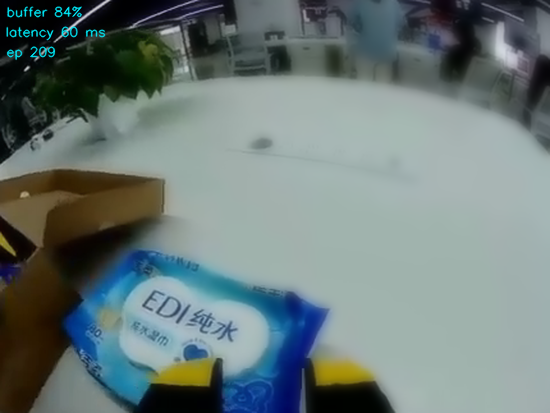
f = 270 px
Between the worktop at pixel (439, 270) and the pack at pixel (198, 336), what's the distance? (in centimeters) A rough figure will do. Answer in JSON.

{"value_cm": 21}

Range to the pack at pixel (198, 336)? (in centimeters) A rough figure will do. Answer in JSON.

{"value_cm": 15}

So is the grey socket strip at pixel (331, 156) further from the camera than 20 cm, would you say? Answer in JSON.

{"value": true}

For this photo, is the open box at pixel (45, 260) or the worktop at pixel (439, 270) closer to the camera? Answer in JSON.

{"value": "open box"}

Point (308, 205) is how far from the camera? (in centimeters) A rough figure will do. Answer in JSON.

{"value_cm": 30}

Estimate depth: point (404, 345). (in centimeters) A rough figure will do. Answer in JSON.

{"value_cm": 16}

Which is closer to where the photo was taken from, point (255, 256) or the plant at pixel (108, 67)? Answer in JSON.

{"value": "point (255, 256)"}

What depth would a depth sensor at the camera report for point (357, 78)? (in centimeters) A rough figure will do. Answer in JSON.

{"value_cm": 242}

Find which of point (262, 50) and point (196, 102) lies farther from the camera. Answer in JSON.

{"value": "point (262, 50)"}

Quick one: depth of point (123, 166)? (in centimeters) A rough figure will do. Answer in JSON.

{"value_cm": 45}

